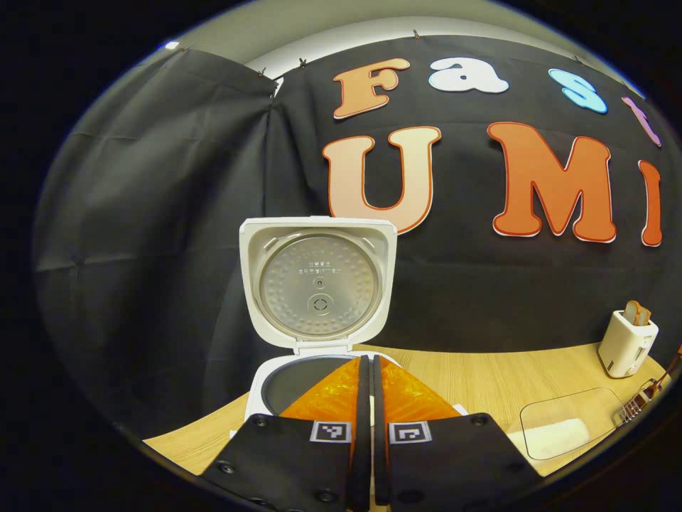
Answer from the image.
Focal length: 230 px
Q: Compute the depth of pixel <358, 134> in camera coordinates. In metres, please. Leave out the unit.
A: 0.554
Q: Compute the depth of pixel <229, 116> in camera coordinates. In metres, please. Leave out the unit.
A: 0.617
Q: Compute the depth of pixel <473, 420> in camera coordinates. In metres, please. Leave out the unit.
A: 0.056
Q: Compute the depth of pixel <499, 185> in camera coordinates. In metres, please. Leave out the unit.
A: 0.382
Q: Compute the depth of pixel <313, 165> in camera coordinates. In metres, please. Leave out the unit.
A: 0.686
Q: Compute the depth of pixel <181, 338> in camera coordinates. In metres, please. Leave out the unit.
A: 0.514
